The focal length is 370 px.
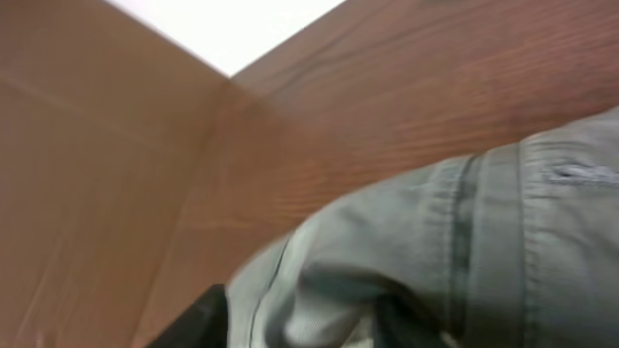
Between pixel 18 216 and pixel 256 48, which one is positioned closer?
pixel 18 216

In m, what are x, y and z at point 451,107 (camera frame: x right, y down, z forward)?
(0.121, -0.057, 0.321)

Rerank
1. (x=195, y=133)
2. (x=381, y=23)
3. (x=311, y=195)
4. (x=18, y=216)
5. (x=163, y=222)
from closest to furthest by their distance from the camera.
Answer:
(x=311, y=195), (x=381, y=23), (x=18, y=216), (x=163, y=222), (x=195, y=133)

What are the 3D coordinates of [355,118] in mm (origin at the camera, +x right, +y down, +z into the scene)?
(51, -61, 414)

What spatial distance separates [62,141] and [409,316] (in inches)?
26.19

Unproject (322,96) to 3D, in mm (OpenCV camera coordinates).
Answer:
(17, -100, 487)

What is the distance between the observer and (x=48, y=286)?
56.1 centimetres

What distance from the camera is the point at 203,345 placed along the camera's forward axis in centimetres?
7.1

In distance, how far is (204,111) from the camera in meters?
0.75

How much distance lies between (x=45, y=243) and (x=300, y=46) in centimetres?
50.7

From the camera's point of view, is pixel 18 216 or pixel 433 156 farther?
pixel 18 216

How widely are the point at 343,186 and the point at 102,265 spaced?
1.521 feet

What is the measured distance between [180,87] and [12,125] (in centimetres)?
28.1

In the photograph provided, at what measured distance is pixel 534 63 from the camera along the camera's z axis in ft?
0.92

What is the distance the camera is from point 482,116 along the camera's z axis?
11.55 inches

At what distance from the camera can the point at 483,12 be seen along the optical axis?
338 mm

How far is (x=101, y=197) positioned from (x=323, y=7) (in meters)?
0.48

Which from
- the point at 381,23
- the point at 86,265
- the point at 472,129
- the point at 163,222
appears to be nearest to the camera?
the point at 472,129

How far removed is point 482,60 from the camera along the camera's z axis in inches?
12.45

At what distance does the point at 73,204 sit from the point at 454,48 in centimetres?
59.4

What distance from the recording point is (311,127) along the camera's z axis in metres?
0.47

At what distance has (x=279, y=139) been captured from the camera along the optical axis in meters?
0.53

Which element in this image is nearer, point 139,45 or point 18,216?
point 18,216
